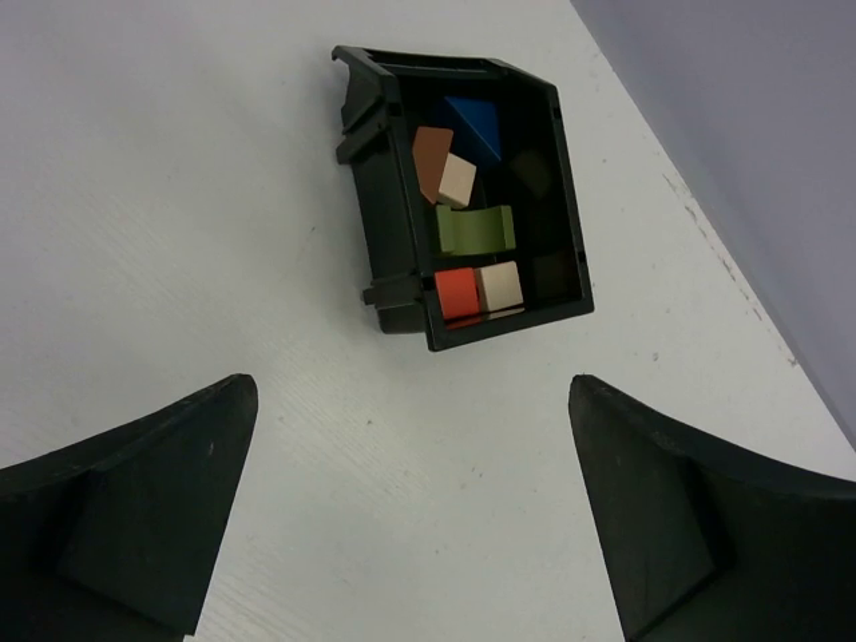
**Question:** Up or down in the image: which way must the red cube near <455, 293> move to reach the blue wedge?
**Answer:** up

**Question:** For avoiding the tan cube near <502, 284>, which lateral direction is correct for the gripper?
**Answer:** left

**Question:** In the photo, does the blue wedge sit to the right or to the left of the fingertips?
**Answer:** right

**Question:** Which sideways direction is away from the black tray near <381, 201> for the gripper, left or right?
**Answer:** right

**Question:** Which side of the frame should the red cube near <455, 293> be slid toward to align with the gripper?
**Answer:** left

